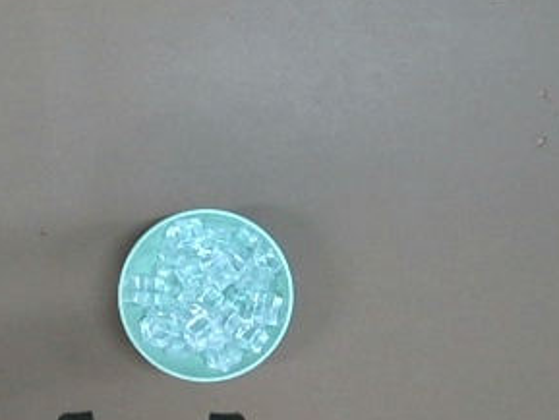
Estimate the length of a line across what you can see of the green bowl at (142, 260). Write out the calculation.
True size ≈ 13.4 cm
Edge pixels: (205, 210), (205, 382)
Apparent size = 382 - 210 = 172 px
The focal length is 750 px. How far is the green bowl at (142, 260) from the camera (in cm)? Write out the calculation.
Distance from the camera = focal length * true size / apparent size = 750 * 13.4 / 172 = 58.4 cm
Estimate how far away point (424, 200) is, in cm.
62.0
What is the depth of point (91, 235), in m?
0.620
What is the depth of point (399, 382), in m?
0.631
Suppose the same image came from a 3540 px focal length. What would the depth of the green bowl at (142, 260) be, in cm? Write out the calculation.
Distance from the camera = focal length * true size / apparent size = 3540 * 13.4 / 172 = 275.8 cm
